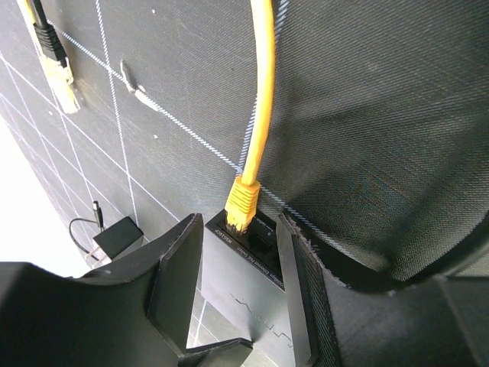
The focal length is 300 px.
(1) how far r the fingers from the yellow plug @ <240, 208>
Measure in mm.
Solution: Looks like 13 mm.
